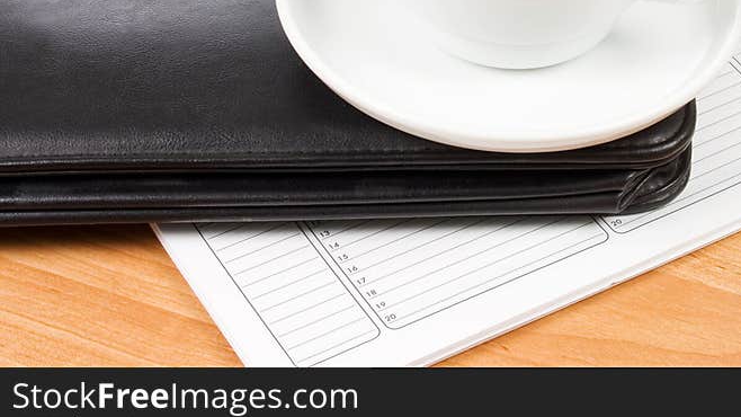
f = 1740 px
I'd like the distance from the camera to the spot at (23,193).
560 millimeters

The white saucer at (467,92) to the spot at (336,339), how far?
89 millimeters

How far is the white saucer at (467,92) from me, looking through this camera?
566 millimeters

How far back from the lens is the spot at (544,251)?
573 millimeters

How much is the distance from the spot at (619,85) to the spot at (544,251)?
60 millimeters

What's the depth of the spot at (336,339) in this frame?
549 millimeters

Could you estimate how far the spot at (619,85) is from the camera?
569 millimeters

